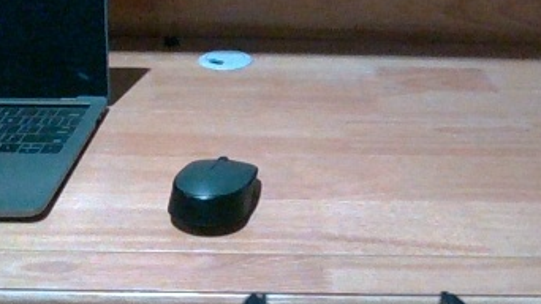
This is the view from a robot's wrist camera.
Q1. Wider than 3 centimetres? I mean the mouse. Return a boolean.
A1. true

